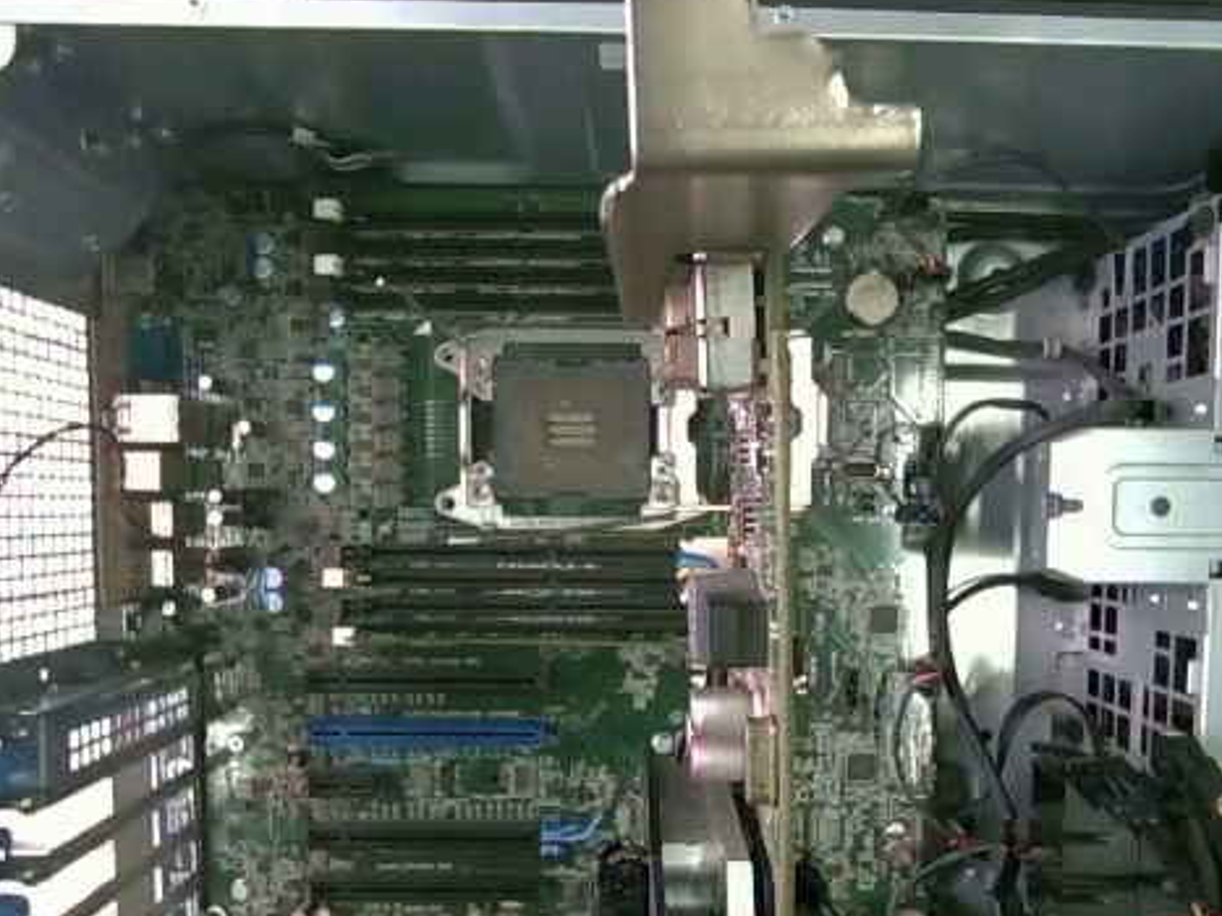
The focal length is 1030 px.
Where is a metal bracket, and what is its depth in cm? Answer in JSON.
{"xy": [1150, 503], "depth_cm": 31.9}
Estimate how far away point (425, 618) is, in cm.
39.4
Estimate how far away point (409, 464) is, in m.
0.391
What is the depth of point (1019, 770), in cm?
40.1
